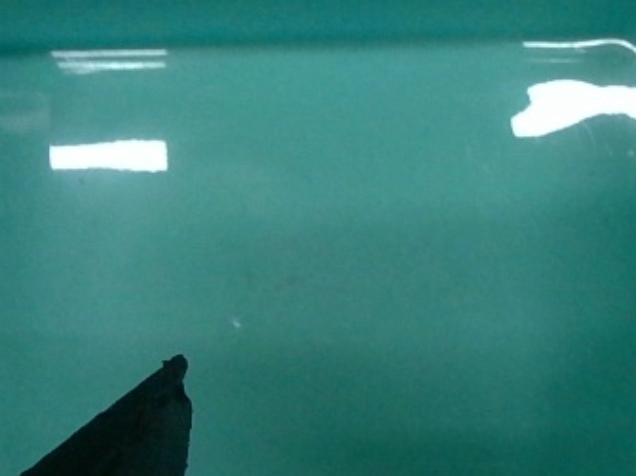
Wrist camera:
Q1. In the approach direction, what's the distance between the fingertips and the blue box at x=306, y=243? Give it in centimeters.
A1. Looks like 16.3 cm.

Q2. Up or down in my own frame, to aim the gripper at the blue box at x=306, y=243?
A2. Shift down.

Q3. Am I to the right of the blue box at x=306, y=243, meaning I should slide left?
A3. yes

